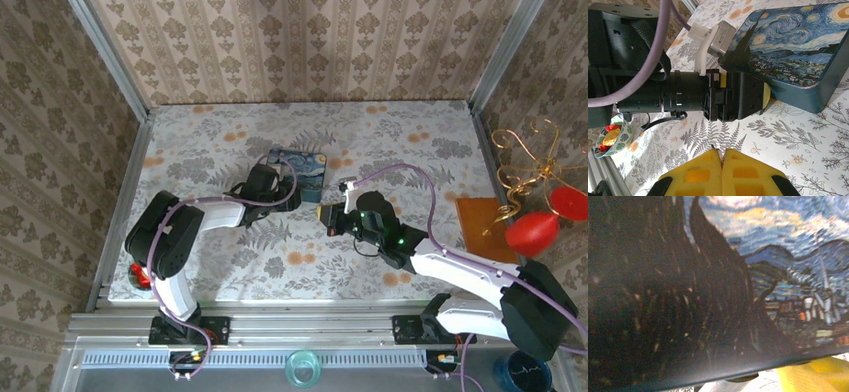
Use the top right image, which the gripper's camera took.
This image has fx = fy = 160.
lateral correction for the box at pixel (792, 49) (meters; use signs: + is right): +0.095
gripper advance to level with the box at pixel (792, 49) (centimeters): 14.4
